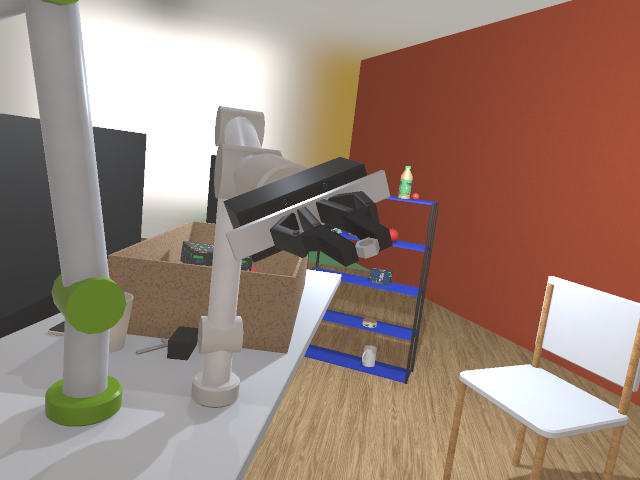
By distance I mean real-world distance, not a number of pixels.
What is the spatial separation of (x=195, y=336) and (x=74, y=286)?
0.372 m

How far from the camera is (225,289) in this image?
0.767m

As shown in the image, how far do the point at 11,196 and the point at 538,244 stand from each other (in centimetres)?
331.8

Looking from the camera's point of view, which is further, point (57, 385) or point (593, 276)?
point (593, 276)

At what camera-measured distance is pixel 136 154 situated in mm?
1838

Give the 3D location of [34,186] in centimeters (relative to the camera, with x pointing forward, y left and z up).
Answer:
(133.9, 79.3, 14.9)

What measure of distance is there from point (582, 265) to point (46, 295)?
3.118 metres

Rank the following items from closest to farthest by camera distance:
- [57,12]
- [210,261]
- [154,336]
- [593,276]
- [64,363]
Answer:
[57,12]
[64,363]
[154,336]
[210,261]
[593,276]

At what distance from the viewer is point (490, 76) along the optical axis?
158.82 inches

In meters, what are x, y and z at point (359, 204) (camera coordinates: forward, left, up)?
(0.350, -0.029, 0.026)

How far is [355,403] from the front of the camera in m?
2.483

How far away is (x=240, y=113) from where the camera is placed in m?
0.715

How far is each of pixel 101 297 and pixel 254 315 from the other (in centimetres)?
39.4

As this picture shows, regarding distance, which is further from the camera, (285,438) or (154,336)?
(285,438)

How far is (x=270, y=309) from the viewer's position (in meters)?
1.027

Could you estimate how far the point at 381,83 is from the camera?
5605mm

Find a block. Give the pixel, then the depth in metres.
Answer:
[182,343], 0.946 metres

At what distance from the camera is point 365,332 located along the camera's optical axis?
3555 mm
